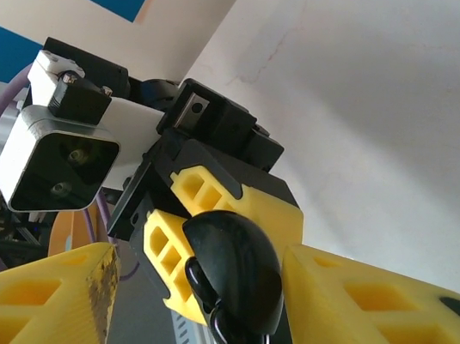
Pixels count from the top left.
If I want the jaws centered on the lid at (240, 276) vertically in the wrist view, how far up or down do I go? Down 0.003 m
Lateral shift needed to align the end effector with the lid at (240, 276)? Right 0.011 m
